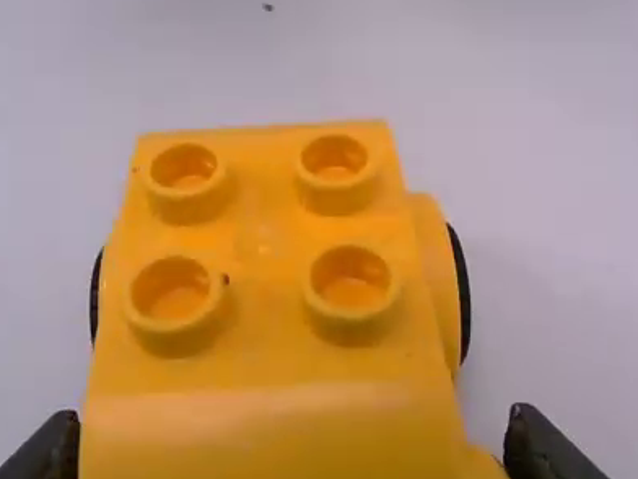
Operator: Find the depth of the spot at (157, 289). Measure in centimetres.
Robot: 7
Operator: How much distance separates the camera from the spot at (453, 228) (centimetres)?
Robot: 14
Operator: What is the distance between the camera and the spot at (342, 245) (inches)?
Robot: 3
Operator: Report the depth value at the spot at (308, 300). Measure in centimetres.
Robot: 7
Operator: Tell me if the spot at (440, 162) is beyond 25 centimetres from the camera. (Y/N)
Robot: N
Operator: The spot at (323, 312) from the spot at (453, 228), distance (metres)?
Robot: 0.08
